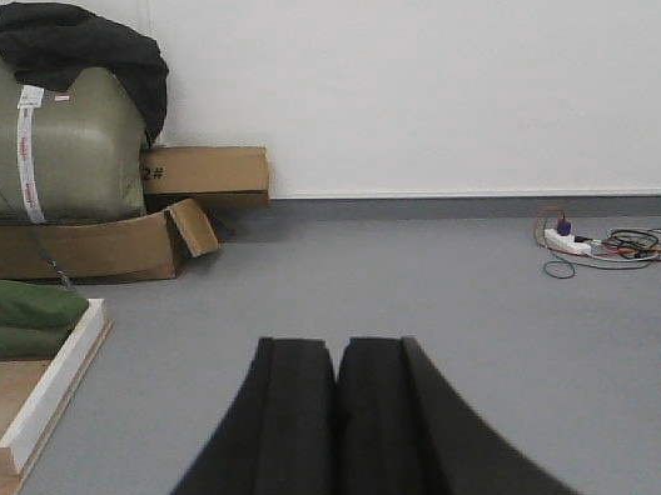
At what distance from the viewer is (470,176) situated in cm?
267.8

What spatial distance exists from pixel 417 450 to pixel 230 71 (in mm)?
2511

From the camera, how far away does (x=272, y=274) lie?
224.9cm

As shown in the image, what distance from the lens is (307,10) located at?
237.0 cm

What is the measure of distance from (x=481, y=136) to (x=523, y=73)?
0.991 feet

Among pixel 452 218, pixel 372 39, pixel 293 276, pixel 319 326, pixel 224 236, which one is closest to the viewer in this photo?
pixel 319 326

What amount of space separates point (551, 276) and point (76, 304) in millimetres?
1570

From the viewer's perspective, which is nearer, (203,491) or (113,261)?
(203,491)

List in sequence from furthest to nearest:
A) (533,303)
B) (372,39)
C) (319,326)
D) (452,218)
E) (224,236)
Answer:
(452,218) → (224,236) → (372,39) → (533,303) → (319,326)

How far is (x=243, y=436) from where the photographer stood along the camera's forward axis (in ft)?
0.33

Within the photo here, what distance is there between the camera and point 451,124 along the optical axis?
257.5cm

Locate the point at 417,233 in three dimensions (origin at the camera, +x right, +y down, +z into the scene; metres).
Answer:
(0.365, -0.061, 2.601)

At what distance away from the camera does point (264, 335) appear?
5.644ft

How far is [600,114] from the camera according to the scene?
2571mm

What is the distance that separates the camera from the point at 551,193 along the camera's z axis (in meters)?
2.72

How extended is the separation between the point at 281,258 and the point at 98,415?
99.0 cm

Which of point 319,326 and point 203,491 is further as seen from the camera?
point 319,326

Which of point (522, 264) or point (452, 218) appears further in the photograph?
point (452, 218)

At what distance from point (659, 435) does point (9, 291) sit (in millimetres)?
1680

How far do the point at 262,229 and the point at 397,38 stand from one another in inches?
37.81

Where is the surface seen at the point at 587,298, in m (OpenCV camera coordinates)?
(0.856, 0.168, 2.086)

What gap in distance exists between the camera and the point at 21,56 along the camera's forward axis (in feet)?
6.99

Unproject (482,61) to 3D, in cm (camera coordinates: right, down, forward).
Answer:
(61.0, -74.7, 246.6)
